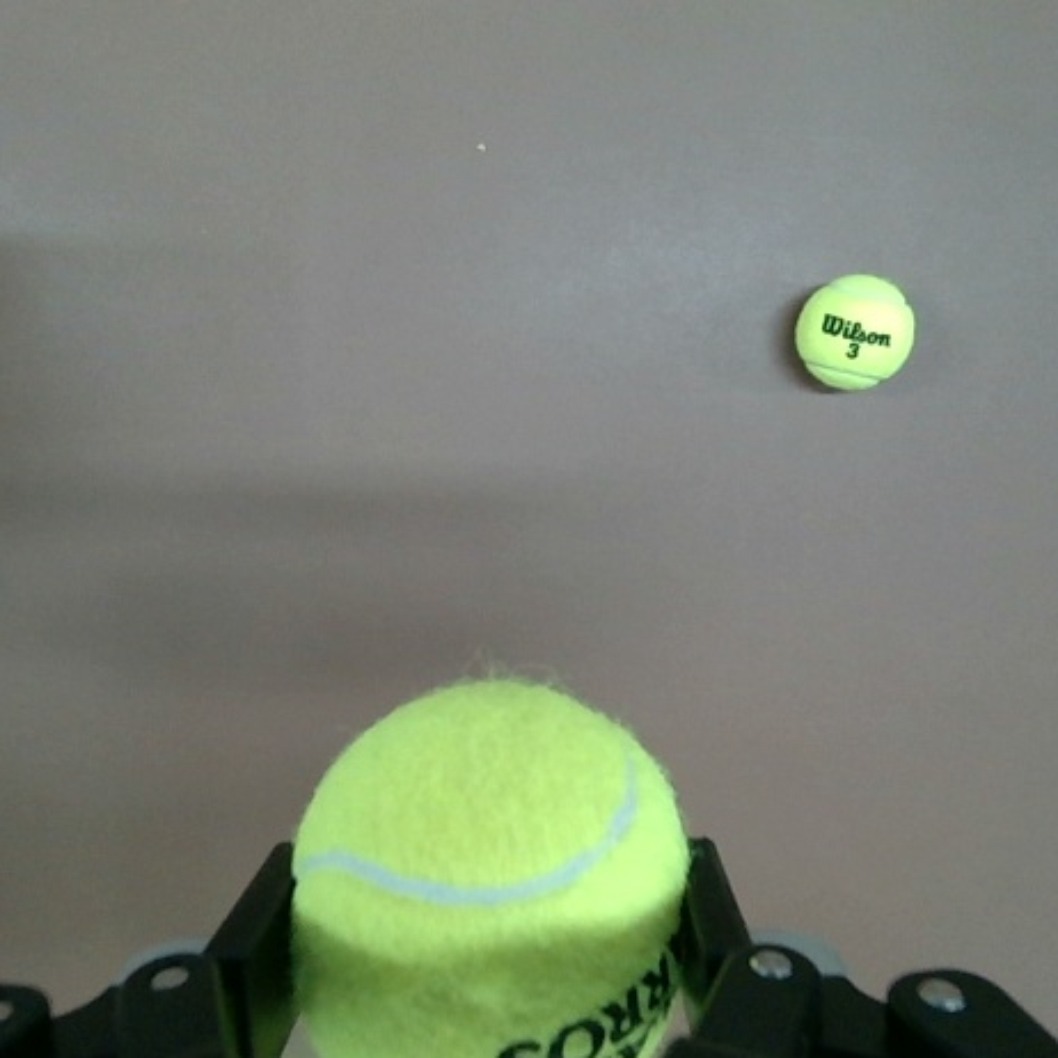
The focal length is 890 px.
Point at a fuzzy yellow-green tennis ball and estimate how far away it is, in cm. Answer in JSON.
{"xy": [493, 848], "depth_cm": 11.9}
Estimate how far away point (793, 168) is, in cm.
55.3
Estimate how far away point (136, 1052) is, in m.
0.097
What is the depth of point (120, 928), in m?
0.665
